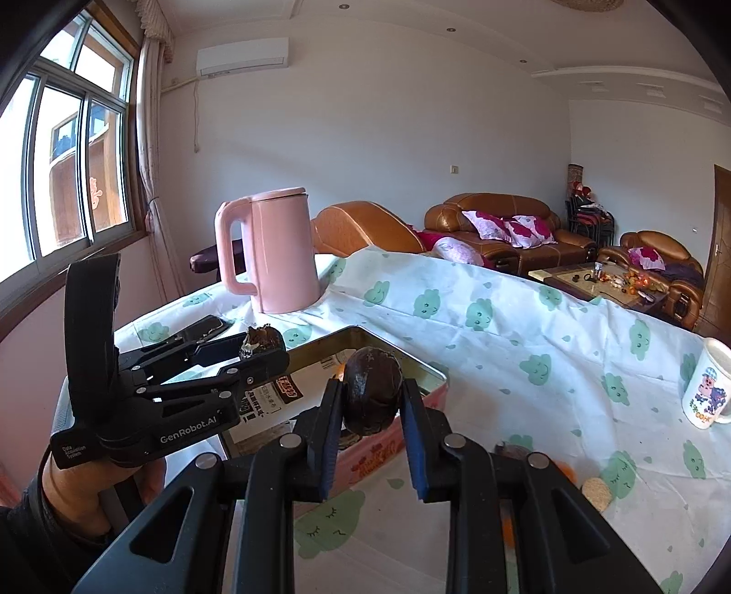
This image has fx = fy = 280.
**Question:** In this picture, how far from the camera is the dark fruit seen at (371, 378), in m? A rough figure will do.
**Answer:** The depth is 0.11 m.

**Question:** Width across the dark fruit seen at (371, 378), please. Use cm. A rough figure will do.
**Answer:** Best guess: 2 cm.

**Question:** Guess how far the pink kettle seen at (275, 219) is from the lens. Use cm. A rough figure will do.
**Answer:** It's 42 cm away.

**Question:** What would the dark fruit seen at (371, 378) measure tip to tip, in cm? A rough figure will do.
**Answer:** close to 4 cm

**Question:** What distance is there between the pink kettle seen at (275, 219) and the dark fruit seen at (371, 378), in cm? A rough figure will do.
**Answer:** Straight line: 39 cm.

